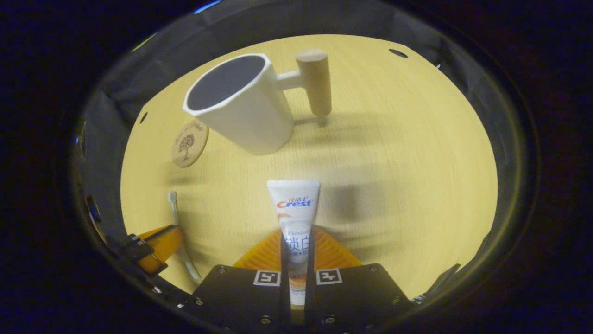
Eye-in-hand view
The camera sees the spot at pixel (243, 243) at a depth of 15.8 centimetres.
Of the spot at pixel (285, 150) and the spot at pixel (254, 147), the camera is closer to the spot at pixel (254, 147).
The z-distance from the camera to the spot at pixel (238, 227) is 16.4 centimetres.
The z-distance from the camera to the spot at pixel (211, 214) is 17.4 centimetres.
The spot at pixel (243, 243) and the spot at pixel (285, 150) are 14.4 centimetres apart.
